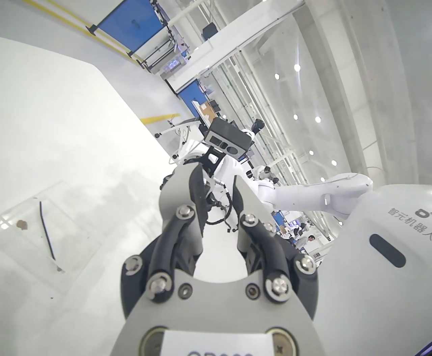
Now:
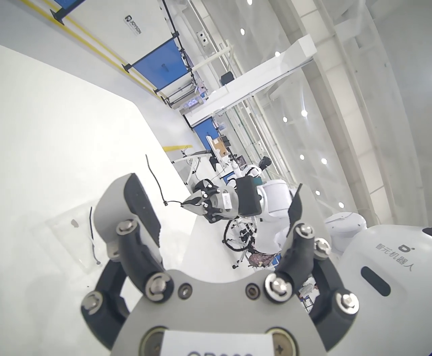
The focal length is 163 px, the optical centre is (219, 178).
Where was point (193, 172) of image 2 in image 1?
[184, 142]
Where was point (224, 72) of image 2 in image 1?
[206, 24]
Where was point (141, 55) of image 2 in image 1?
[106, 13]
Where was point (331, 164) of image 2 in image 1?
[325, 121]
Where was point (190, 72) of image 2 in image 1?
[166, 27]
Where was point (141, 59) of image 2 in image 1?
[106, 17]
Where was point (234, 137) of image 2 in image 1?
[223, 100]
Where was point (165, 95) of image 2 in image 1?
[142, 58]
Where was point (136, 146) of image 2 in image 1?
[102, 118]
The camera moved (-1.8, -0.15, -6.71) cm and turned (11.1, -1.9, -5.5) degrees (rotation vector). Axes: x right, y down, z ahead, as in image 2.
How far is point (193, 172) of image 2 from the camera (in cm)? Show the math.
Same point in image 1: (184, 142)
Lens distortion: small
Corrected for the turn = (184, 142) rotated by (-11.1, 1.9, 5.5) degrees = (192, 171)
Parallax in x = 192 − 193 = -1 px, too small to triangulate
Depth by eye ≈ 365.4 cm
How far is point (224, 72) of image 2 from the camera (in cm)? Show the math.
Same point in image 1: (206, 24)
Lens distortion: too large to triangulate
Depth by eye ≈ 517.3 cm
